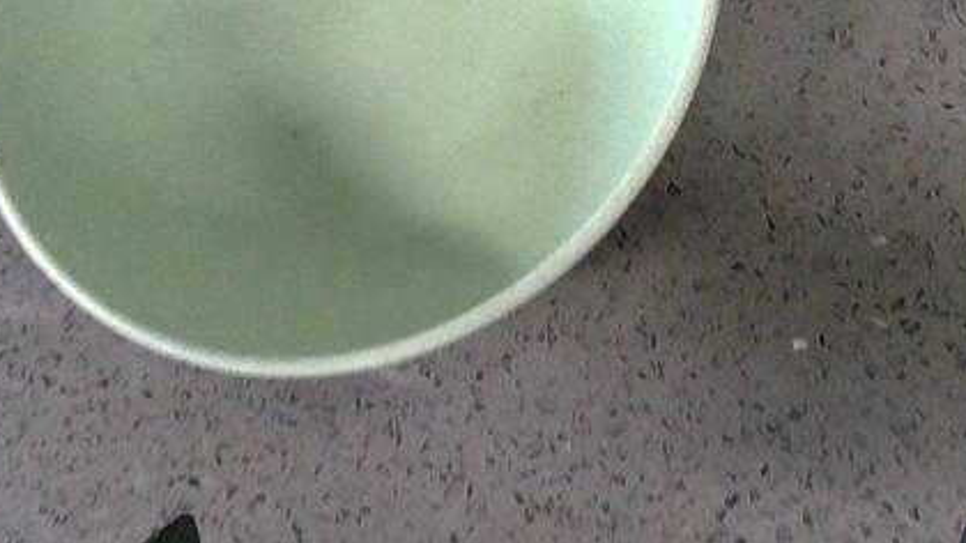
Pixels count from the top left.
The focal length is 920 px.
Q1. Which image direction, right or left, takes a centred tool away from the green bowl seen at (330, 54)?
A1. right

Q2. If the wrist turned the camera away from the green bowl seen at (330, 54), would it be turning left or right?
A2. right

